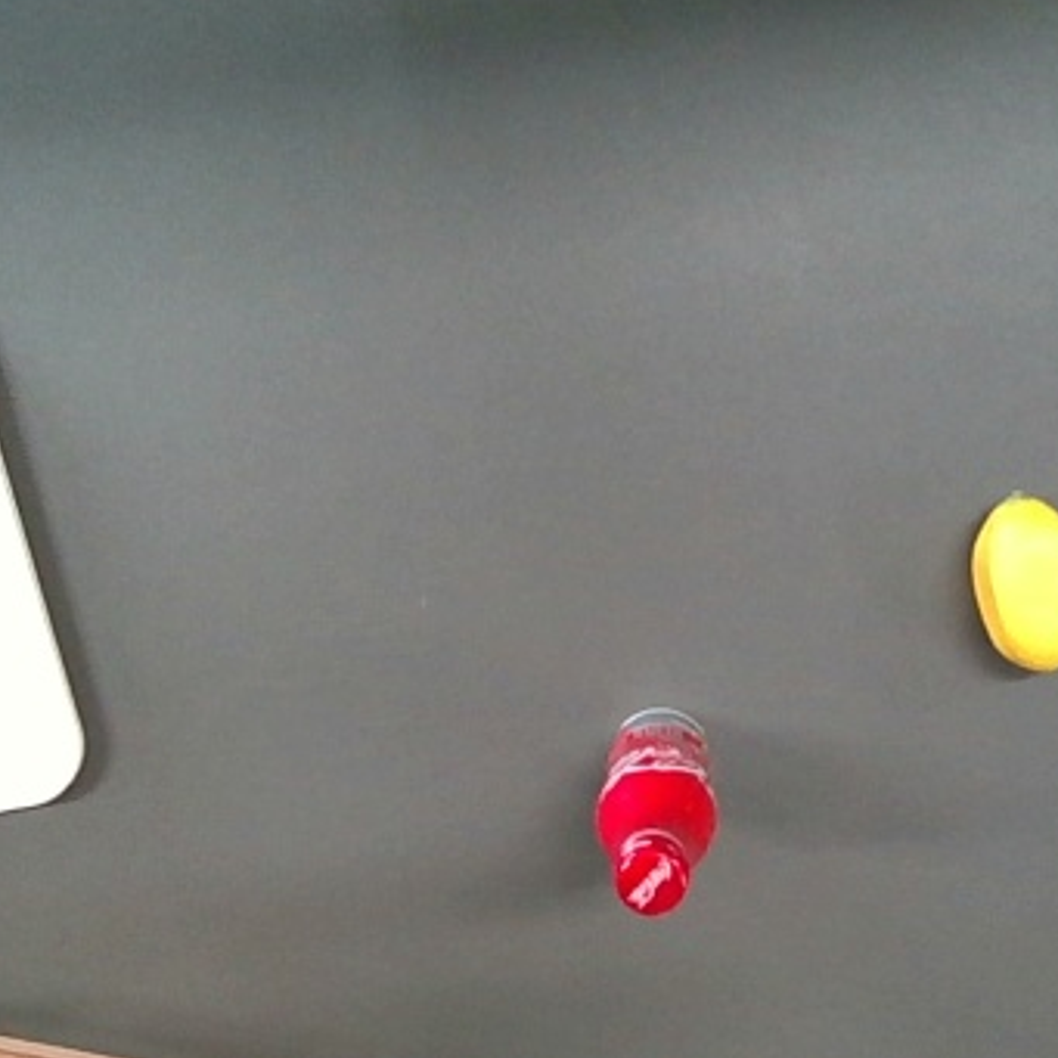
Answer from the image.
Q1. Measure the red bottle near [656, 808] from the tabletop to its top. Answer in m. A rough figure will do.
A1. 0.19 m.

